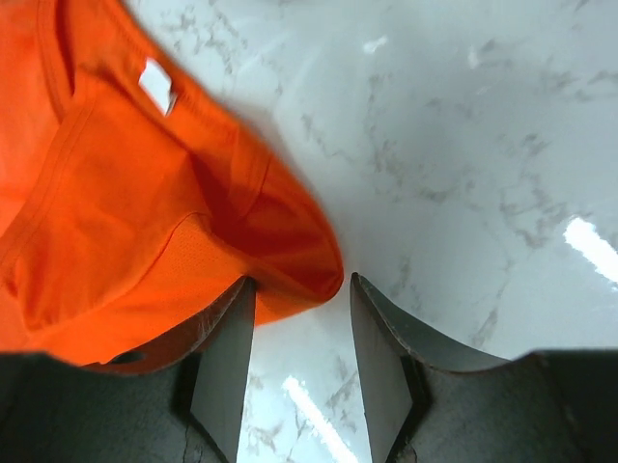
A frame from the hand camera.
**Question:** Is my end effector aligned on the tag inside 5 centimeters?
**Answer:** No

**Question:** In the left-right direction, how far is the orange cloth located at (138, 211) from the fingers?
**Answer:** Left: 8.6 centimeters

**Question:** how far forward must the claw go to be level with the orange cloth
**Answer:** Roughly 5.5 centimeters

